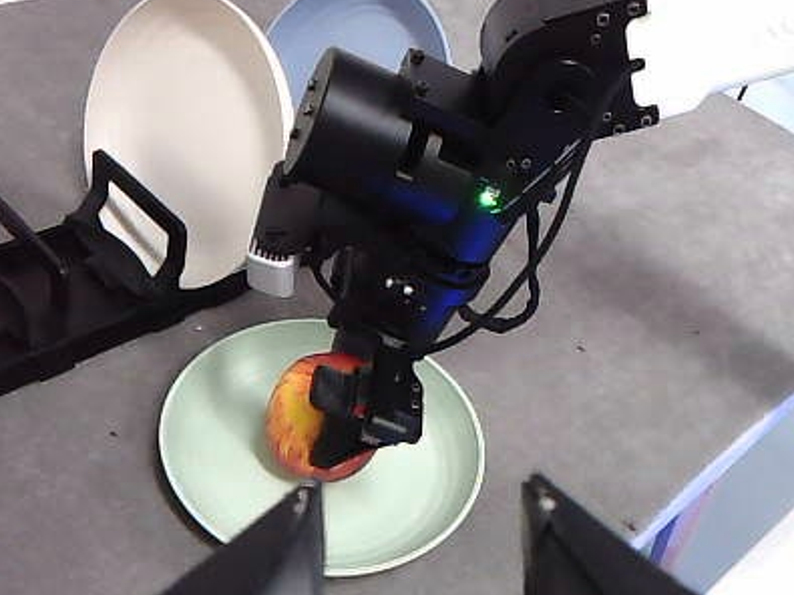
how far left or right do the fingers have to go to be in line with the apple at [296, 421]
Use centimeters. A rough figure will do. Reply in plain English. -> I'd say 7 cm left.
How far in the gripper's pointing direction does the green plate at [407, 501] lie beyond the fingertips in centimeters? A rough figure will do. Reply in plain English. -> Still 38 cm.
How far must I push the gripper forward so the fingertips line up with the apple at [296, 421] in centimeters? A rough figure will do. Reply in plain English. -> Approximately 35 cm.
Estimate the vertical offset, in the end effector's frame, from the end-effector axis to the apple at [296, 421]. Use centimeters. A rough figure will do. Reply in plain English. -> The gripper's vertical error to the apple at [296, 421], expressed in its own frame, is 16 cm down.
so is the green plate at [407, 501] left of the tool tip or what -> yes
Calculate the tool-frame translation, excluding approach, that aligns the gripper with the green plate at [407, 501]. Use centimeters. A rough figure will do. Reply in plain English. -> The gripper should go 1 cm left and 23 cm down.
